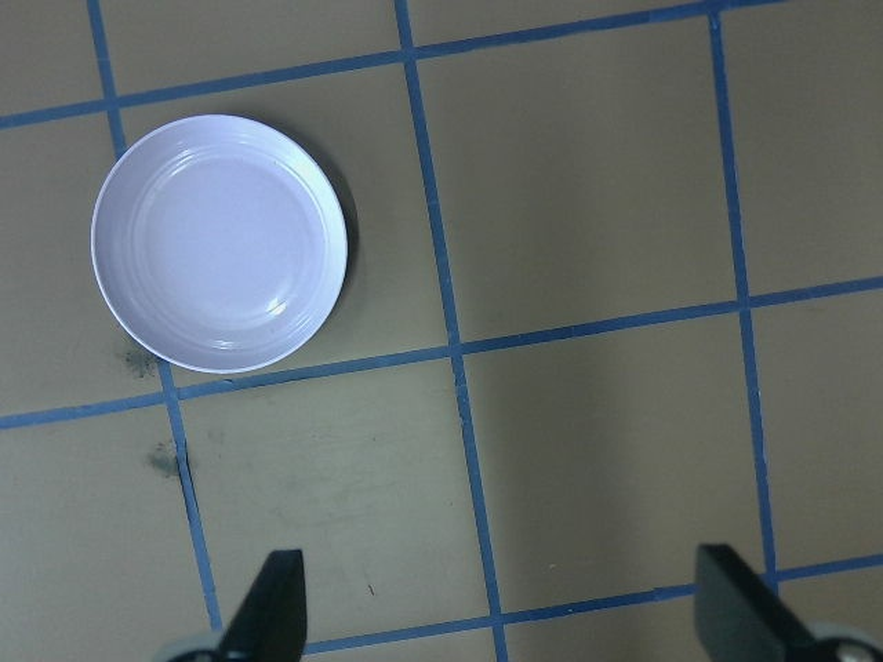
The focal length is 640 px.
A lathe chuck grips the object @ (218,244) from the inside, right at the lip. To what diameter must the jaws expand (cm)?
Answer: 18.7
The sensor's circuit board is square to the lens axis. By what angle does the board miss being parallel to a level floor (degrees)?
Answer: 6
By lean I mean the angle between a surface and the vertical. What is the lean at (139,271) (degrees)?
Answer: 68
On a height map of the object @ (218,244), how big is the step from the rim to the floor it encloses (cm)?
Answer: 2.1
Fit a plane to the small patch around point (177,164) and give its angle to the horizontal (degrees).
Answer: 24
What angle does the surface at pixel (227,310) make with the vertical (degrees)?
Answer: 87
